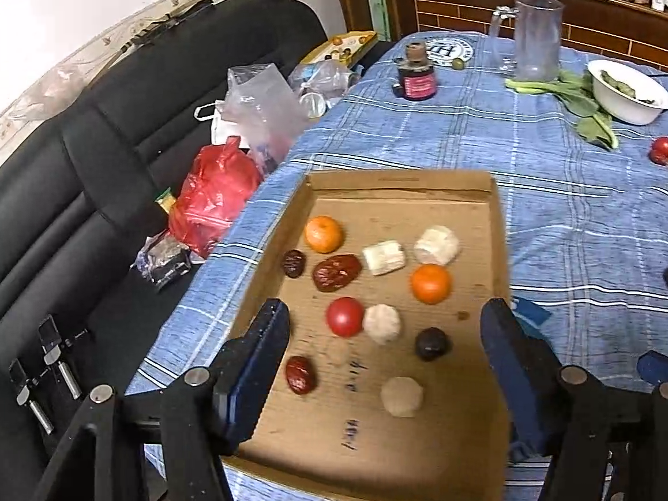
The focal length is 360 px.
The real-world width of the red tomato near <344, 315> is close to 2.9 centimeters.
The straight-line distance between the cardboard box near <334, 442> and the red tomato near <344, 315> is 10.0 centimeters.
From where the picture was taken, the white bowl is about 41.2 centimeters away.
